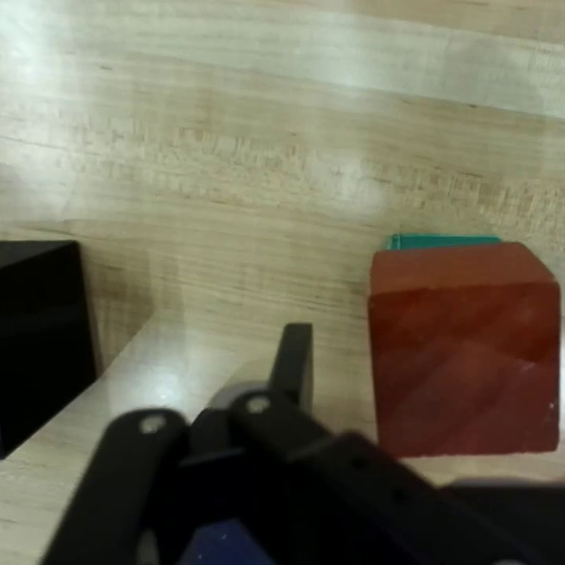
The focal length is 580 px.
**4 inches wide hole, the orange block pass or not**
yes

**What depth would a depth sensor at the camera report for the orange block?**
Approximately 5.7 inches.

